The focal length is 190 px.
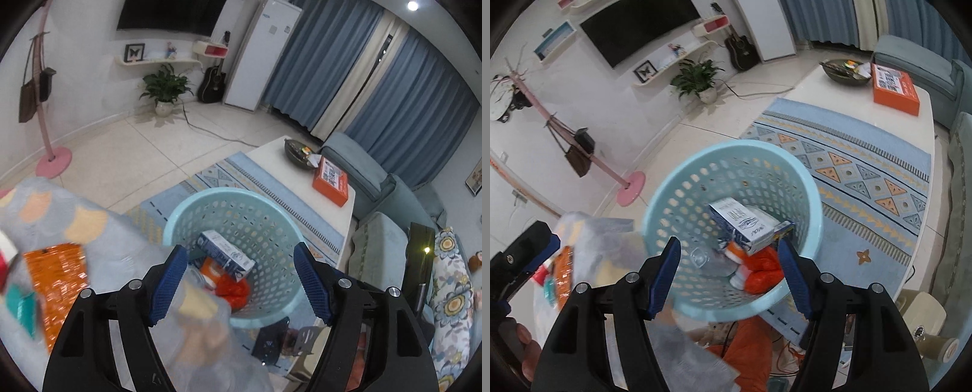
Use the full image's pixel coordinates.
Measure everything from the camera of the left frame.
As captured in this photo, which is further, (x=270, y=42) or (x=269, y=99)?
(x=269, y=99)

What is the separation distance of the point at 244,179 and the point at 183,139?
0.966 meters

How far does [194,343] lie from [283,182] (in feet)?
2.776

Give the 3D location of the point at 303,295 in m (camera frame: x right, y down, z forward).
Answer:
(0.106, 0.163, 0.275)

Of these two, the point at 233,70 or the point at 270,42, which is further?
the point at 233,70

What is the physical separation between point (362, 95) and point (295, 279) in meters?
2.516

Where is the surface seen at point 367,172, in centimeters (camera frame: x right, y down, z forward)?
(119.2, -25.6, 145.9)

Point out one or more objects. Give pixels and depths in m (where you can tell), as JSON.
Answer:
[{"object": "blurred clear plastic bag", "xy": [196, 317]}, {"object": "dark bowl", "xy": [297, 154], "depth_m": 1.002}, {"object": "orange box", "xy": [331, 181], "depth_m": 0.962}, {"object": "orange foil packet", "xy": [57, 284]}, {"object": "potted plant", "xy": [164, 90], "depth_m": 1.367}, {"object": "blue sofa", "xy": [385, 193], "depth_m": 1.253}]

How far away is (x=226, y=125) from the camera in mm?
1917

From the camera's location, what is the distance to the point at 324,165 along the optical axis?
1054 mm

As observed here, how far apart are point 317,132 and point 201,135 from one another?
163.8 centimetres

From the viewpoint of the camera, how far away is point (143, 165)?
1171mm

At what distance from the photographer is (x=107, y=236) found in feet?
0.492

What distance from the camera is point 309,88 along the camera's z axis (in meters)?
2.045

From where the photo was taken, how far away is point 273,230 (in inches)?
15.95

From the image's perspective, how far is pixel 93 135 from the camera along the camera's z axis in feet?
3.768

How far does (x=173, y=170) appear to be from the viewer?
1.250 m

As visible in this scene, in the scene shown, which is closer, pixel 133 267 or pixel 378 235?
pixel 133 267
